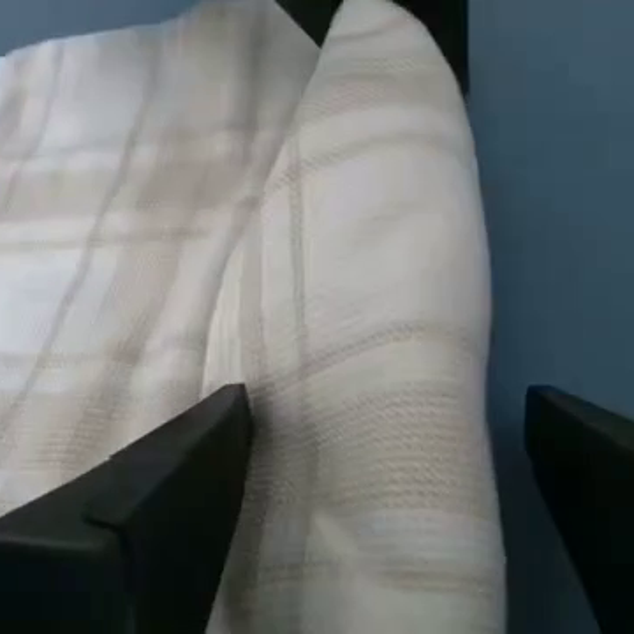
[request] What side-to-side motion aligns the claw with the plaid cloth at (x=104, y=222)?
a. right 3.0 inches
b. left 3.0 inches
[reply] b
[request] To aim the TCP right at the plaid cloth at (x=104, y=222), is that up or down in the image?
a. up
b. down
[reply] a
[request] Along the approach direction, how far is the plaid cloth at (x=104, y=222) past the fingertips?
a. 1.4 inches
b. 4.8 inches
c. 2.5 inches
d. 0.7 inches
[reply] c
